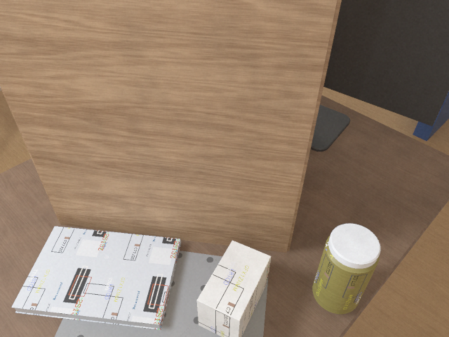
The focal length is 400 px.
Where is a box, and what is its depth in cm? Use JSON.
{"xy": [233, 291], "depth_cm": 58.8}
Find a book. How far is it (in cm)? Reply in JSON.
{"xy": [101, 278], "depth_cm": 67.1}
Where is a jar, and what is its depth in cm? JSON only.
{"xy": [346, 267], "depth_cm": 56.3}
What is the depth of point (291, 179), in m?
0.61
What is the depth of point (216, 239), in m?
0.74
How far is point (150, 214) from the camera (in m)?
0.71
